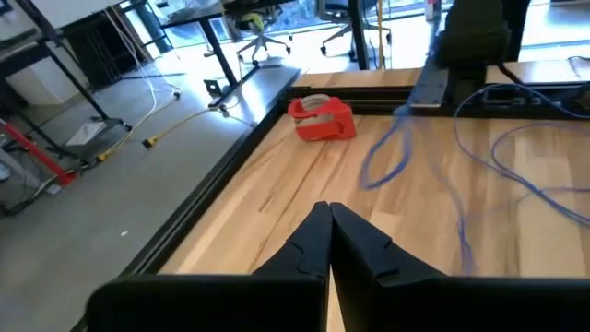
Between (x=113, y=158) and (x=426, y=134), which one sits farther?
(x=113, y=158)

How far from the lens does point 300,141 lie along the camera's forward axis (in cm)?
58.3

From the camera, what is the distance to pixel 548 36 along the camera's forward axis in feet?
6.71

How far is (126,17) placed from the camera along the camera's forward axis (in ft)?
13.24

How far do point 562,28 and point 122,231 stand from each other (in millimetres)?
3263

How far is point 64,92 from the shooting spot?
385.1 centimetres

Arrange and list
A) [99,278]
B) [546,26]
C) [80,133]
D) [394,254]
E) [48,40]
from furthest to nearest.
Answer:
[80,133] → [48,40] → [546,26] → [99,278] → [394,254]

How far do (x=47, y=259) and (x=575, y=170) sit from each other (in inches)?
99.18

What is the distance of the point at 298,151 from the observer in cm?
56.2

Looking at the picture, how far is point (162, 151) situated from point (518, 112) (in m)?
2.51

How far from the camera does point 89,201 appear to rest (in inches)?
88.37

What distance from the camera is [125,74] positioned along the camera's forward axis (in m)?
4.34

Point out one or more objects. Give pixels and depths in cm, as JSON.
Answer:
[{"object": "red tape dispenser", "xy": [323, 117], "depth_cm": 53.0}]

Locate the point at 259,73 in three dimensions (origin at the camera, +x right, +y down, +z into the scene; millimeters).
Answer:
(-404, -1008, 3139)

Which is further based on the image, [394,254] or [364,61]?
[364,61]

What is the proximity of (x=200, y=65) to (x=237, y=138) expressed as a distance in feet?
6.82

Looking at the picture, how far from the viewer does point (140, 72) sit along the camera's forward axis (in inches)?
171.91

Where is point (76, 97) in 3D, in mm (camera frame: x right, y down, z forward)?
(-3004, -972, 3997)
